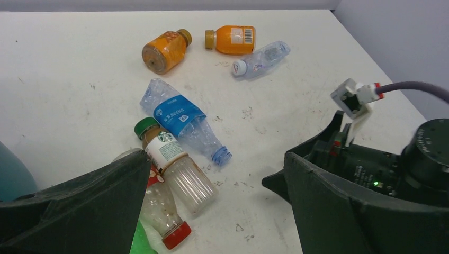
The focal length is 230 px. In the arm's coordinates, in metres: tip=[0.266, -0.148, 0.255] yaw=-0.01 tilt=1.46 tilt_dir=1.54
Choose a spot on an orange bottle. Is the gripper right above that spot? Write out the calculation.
Orange bottle: at (164, 50)
Where the gripper would land: (181, 220)
Offset right in the picture ≈ -0.071 m
Offset up in the picture ≈ 0.297 m
Picture right, in the arm's axes = (cos(yaw), sin(yaw)) = (cos(-0.01), sin(-0.01)) = (1.000, -0.010)
Picture up, in the arm's axes = (-sin(yaw), cos(yaw)) = (0.010, 1.000)
Move = offset right × picture right + offset up × picture up = -0.071 × (1.000, -0.010) + 0.297 × (0.010, 1.000) = (-0.068, 0.298) m
Goal = tip + move = (0.266, -0.148) + (-0.068, 0.298) = (0.198, 0.150) m
Distance to move = √((-0.068)² + 0.298²) = 0.306 m
Lined up (within 0.02 m)? 0.306 ≥ 0.02, so no
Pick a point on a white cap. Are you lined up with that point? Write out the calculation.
White cap: at (239, 64)
Where the gripper would land: (181, 220)
Offset right in the picture ≈ 0.085 m
Offset up in the picture ≈ 0.322 m
Picture right, in the arm's axes = (cos(yaw), sin(yaw)) = (cos(-0.01), sin(-0.01)) = (1.000, -0.010)
Picture up, in the arm's axes = (-sin(yaw), cos(yaw)) = (0.010, 1.000)
Move = offset right × picture right + offset up × picture up = 0.085 × (1.000, -0.010) + 0.322 × (0.010, 1.000) = (0.088, 0.321) m
Goal = tip + move = (0.266, -0.148) + (0.088, 0.321) = (0.354, 0.173) m
Distance to move = √(0.088² + 0.321²) = 0.333 m
Lined up (within 0.02 m)? 0.333 ≥ 0.02, so no
